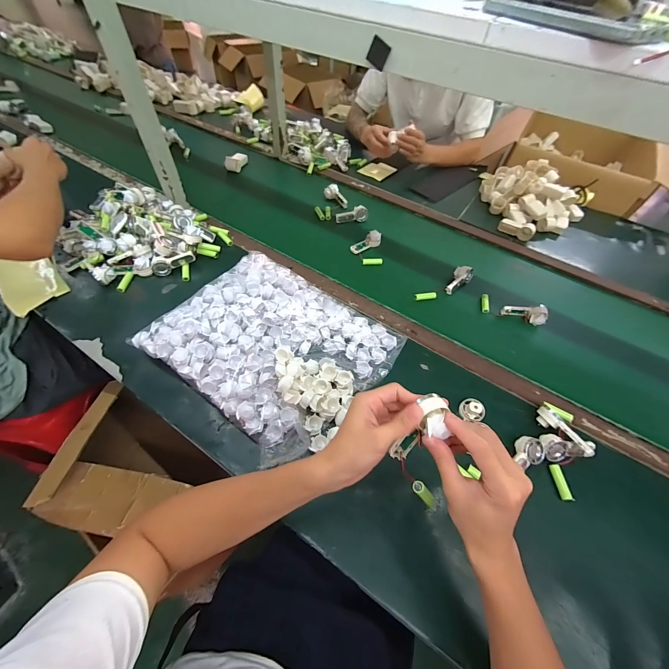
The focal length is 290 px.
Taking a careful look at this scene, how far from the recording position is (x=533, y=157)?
102.5 centimetres

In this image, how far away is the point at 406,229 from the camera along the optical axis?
91.6cm

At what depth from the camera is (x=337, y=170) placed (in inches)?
40.13

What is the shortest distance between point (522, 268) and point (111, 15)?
41.91 inches

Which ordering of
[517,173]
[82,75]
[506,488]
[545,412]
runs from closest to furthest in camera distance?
[506,488]
[545,412]
[517,173]
[82,75]

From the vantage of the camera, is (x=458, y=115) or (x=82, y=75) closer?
(x=458, y=115)

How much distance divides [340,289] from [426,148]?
1.831ft

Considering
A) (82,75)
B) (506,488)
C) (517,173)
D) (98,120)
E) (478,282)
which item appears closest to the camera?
(506,488)

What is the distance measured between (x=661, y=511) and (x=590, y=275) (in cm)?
56.1

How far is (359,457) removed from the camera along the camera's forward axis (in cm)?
29.2

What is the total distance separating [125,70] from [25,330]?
0.618m

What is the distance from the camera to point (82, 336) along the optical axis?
1.906 ft

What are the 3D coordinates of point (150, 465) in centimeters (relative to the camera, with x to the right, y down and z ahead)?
(-53.3, 37.9, 84.4)

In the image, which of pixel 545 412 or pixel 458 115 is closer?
pixel 545 412

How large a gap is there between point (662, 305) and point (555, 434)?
0.563 metres

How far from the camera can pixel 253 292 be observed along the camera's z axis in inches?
22.02

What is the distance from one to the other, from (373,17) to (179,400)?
0.610 meters

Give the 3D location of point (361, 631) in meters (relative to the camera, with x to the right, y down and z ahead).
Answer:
(0.040, 0.440, 0.433)

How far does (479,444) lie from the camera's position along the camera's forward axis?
275 mm

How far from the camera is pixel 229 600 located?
454 mm

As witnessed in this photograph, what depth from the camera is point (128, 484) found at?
63.7 cm

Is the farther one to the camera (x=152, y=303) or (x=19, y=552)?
(x=19, y=552)

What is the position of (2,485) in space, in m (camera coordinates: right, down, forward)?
(-1.177, 0.534, 1.034)
